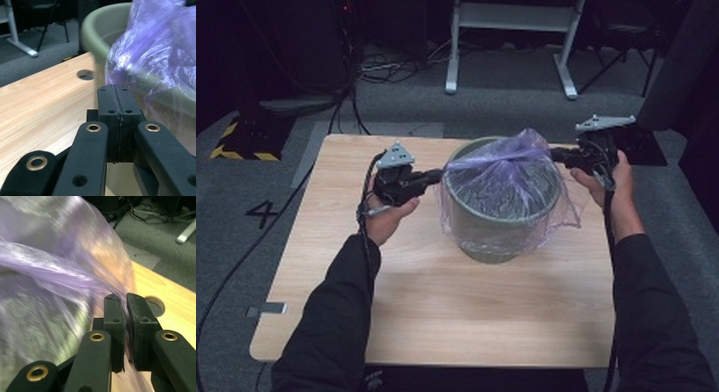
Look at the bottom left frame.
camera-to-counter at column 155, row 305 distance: 0.34 metres
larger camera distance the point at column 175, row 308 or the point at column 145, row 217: the point at column 145, row 217
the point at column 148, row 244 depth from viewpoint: 1.48 metres
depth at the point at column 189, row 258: 1.38 metres
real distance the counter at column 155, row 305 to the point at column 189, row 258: 1.24 metres
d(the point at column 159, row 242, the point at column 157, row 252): 0.14 metres
